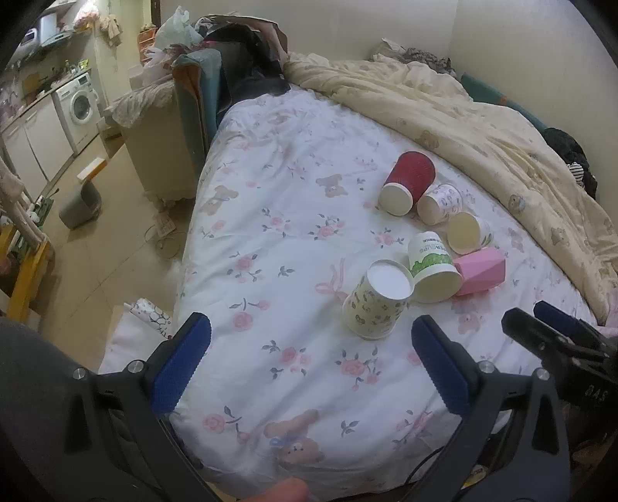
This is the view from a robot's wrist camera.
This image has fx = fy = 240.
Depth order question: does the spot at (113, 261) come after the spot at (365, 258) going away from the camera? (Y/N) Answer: Y
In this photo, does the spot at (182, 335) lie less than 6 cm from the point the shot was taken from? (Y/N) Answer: N
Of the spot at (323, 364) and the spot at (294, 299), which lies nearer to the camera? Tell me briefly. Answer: Going with the spot at (323, 364).
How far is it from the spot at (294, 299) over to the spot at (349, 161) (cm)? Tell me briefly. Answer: I get 33.3 cm.
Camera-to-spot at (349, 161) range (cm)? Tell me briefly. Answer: I'd estimate 47.6 cm.
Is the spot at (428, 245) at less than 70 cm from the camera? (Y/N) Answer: Y
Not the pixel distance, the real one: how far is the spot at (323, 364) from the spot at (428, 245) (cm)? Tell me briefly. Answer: I'd say 20.1 cm.
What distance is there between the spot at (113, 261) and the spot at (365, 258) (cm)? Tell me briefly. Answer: About 108.2 cm apart.
